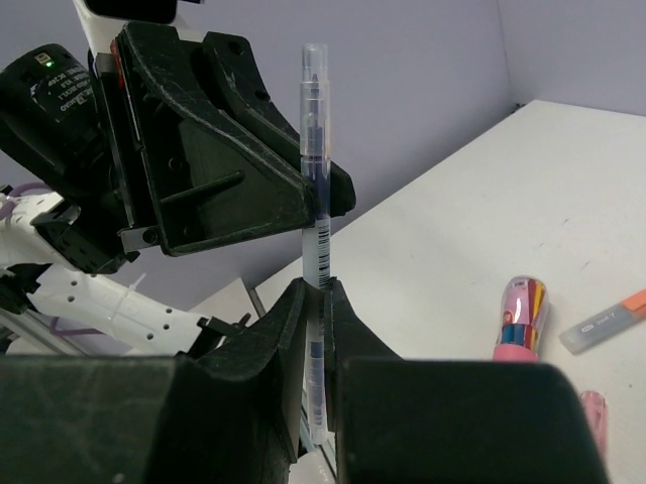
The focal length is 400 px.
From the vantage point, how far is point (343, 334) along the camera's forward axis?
0.093m

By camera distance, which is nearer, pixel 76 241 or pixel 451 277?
pixel 76 241

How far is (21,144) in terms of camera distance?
210mm

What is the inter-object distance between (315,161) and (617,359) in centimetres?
42.0

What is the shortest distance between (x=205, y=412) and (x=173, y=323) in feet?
1.485

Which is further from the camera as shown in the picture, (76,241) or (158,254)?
(158,254)

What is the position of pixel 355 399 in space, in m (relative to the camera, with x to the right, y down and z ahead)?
(0.002, 0.013, 0.032)

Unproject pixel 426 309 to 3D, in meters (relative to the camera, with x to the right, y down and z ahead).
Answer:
(0.129, 0.096, 0.541)

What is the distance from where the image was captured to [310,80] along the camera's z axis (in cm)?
12.2

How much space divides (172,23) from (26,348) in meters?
1.025

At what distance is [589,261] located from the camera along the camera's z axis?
19.19 inches

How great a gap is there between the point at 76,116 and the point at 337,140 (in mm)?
566

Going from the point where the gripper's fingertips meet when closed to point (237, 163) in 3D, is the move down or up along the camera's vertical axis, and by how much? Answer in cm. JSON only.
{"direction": "up", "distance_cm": 4.7}

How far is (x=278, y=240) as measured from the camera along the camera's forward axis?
0.780m

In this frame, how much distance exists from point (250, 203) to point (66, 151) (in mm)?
141

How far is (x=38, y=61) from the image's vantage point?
21.1 cm

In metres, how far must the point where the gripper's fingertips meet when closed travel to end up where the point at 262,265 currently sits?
0.654

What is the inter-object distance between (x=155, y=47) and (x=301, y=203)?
0.337ft

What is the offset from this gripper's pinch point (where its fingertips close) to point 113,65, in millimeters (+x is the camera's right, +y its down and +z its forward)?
(-92, -97, 27)

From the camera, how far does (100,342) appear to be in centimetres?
70.5

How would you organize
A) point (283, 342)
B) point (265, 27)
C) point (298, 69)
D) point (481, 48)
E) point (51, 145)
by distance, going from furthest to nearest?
point (481, 48) → point (298, 69) → point (265, 27) → point (51, 145) → point (283, 342)

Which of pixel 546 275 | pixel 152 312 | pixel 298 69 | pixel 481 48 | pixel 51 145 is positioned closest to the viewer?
pixel 51 145

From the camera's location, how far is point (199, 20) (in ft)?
1.895

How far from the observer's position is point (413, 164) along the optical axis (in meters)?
0.841

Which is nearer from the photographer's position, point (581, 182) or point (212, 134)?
point (212, 134)

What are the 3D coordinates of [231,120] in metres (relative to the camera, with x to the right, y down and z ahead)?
(-0.039, -0.047, 0.155)

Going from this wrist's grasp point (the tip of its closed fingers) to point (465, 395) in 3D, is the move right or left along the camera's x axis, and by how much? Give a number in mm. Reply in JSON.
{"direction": "right", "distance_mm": 17}
